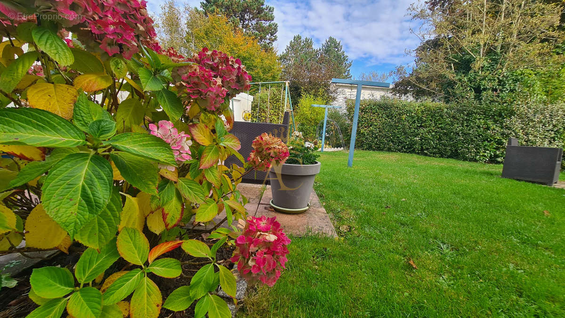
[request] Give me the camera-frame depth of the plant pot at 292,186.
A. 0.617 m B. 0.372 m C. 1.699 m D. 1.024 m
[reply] C. 1.699 m
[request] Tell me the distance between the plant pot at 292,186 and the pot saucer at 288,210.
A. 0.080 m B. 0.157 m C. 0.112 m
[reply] B. 0.157 m
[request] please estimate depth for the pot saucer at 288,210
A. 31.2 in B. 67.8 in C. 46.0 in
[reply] B. 67.8 in
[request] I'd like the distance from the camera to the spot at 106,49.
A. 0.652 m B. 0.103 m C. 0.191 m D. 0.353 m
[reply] A. 0.652 m
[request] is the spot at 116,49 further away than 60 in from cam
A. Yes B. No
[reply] B. No
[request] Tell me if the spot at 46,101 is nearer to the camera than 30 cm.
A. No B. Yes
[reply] A. No
